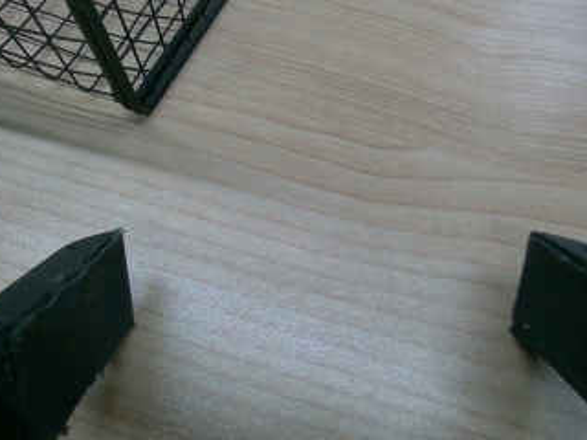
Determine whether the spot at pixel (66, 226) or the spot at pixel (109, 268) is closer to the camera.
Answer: The spot at pixel (109, 268), I think.
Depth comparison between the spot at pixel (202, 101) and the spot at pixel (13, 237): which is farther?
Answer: The spot at pixel (202, 101) is farther.
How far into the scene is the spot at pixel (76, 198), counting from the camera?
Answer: I'd say 11.0 cm.
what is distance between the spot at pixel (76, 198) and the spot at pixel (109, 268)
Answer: About 4.9 cm, straight-line.
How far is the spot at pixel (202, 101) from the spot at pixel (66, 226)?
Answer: Around 5.5 cm, point to point.
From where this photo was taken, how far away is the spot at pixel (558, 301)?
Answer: 7.4 cm or so.
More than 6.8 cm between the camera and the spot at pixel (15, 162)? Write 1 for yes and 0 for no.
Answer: 1
